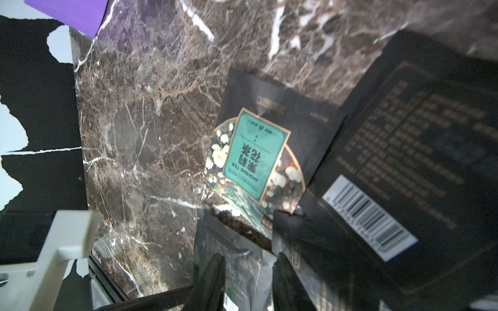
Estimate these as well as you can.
[INFO] lateral and vertical TCP move to the dark bag at pixel (237,269): left by 0.008 m, down by 0.044 m
[INFO] wrist-cam vertical offset from the tool axis to the teal-labelled jasmine bag at pixel (255,156): up by 0.038 m
[INFO] distance from camera to the teal-labelled jasmine bag at pixel (255,156): 0.114 m
